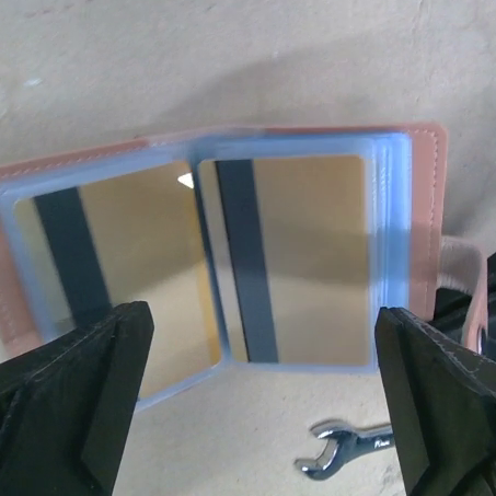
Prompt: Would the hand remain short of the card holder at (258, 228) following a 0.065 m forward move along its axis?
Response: no

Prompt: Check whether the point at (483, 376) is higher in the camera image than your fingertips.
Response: No.

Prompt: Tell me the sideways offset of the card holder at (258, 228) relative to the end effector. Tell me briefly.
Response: I'd say 0.002 m to the left.

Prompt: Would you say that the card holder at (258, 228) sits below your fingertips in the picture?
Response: No.

